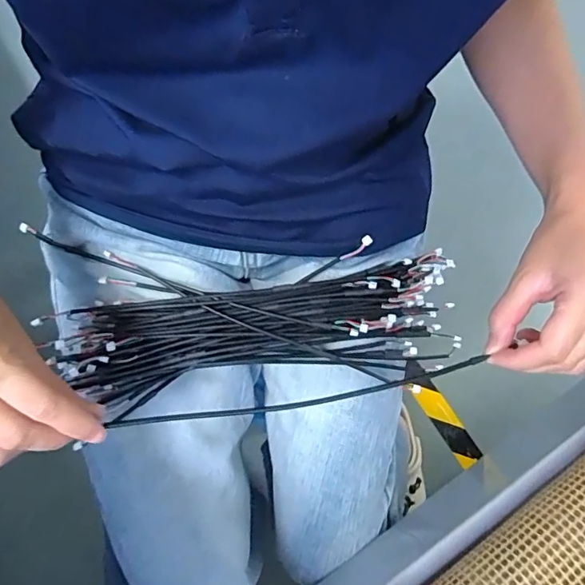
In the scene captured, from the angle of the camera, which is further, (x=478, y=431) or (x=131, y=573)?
(x=478, y=431)

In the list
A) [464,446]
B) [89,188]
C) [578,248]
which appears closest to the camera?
[578,248]

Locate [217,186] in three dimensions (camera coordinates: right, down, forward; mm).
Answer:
(-51, -73, 341)

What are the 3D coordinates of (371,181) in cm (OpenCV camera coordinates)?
(6.0, -8.4, 37.9)

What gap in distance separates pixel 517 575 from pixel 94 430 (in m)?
0.26

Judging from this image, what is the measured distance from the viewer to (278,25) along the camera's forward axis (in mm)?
269

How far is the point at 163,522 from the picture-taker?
39.4 cm

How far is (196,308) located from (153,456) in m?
0.12

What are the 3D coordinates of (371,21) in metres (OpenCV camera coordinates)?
(0.044, -0.150, 0.275)

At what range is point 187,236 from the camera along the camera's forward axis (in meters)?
0.38

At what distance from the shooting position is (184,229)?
0.38 m

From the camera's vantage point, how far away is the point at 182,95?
0.29 metres

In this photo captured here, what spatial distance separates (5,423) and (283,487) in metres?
0.28

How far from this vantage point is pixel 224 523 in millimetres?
416

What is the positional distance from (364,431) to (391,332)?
93 millimetres

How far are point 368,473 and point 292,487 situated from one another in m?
0.07

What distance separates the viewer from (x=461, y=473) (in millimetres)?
858

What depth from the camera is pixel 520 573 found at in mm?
296

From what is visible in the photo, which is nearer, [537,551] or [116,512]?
[537,551]

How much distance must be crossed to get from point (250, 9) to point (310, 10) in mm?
32

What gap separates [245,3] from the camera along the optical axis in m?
0.25

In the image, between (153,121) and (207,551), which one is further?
(207,551)

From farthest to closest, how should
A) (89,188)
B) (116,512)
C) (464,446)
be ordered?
(464,446) > (116,512) > (89,188)
